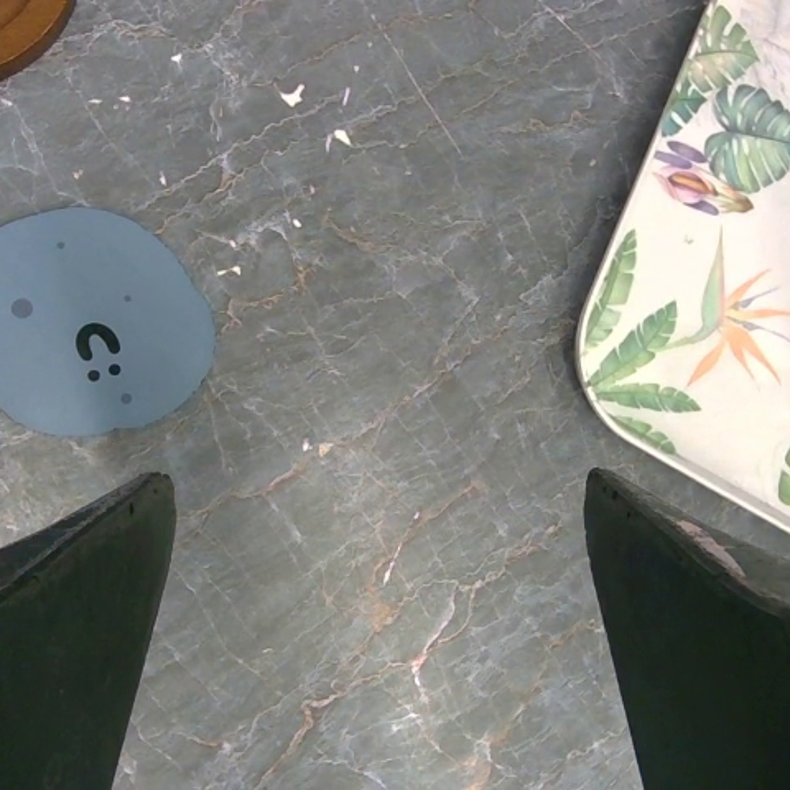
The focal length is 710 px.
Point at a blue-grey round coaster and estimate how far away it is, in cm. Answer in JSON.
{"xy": [84, 316], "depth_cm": 25.8}
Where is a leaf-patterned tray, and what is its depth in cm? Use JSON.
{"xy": [764, 366], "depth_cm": 35.8}
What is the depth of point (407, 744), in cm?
29.7
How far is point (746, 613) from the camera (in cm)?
8.2
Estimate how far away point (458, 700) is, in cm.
30.5
